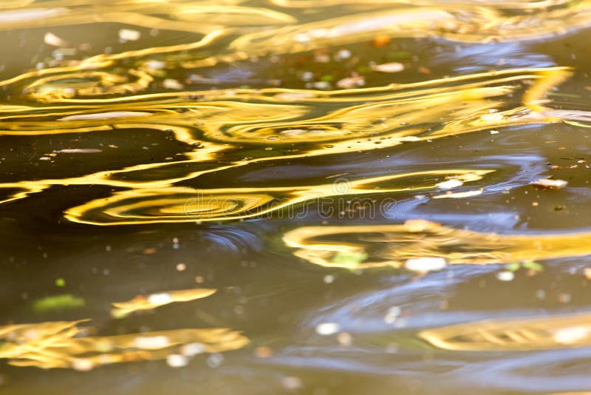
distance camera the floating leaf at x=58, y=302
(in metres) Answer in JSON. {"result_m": 0.77}
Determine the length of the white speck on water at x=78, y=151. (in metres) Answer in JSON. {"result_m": 0.05}
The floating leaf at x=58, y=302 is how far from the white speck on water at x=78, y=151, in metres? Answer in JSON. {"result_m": 0.30}
